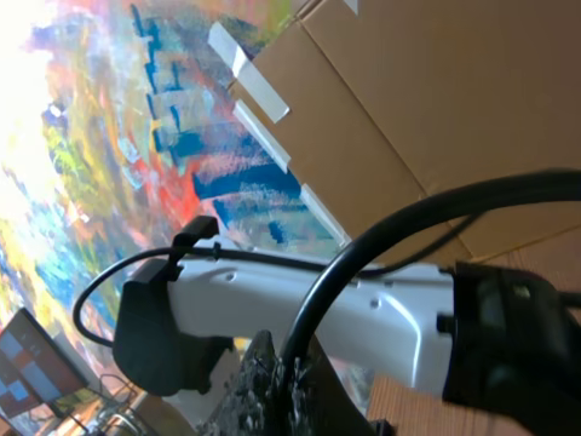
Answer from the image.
[INFO] depth of the spot at (x=57, y=84) (millimeters): 1017
[INFO] estimated 3D distance, the spot at (x=437, y=98) to the spot at (x=256, y=63) (millimeters): 356
[INFO] measured depth of the spot at (x=120, y=87) (millimeters): 949
[INFO] the spot at (x=226, y=210) depth value (millimeters): 1011
[INFO] depth of the spot at (x=256, y=63) (millimeters): 790
